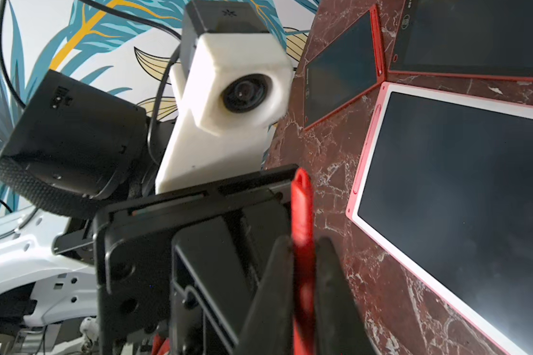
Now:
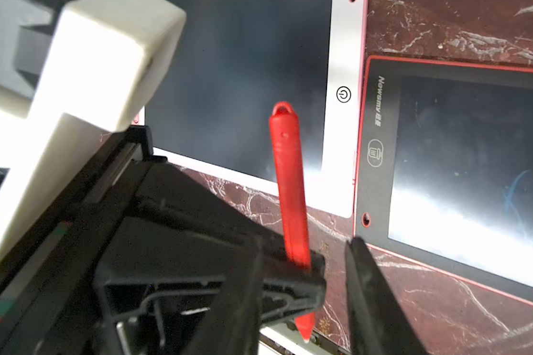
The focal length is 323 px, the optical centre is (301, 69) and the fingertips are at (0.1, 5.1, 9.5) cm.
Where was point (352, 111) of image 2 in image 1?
out of view
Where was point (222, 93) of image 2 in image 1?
[436, 200]
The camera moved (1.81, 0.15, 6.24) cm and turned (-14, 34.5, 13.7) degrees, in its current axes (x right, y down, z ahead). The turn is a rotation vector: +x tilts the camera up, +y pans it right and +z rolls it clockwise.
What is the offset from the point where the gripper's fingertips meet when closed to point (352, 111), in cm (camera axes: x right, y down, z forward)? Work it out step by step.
Same point in image 1: out of view, so can't triangulate
Estimated depth ≈ 26.4 cm
Right of the camera ≈ 4.1 cm
Down from the camera ≈ 3.1 cm
From the fingertips = (right, down, depth) − fingertips = (4.1, 3.1, 26.4) − (0.1, 5.1, 9.5) = (4.0, -2.0, 16.9) cm
Between the fingers? no
